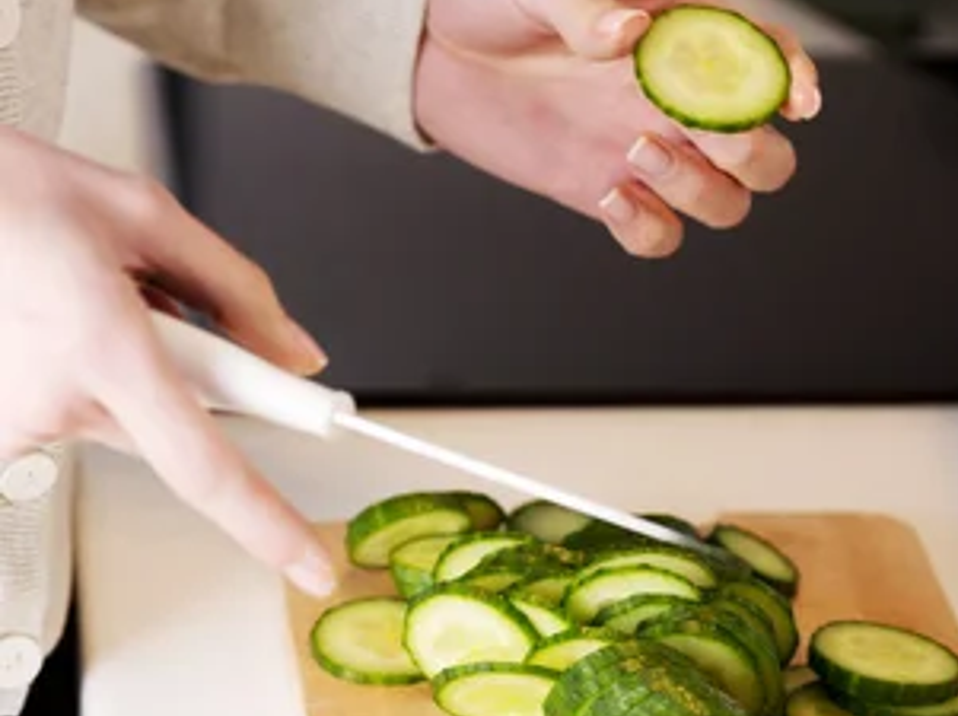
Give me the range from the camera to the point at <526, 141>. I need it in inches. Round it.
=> 58
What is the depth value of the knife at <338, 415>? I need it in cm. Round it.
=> 126
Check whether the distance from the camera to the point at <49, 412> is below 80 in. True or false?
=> True
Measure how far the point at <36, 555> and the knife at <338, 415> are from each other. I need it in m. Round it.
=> 0.16
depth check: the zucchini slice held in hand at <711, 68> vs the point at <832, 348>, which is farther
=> point at <832, 348>
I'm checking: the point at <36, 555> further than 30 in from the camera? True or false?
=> True
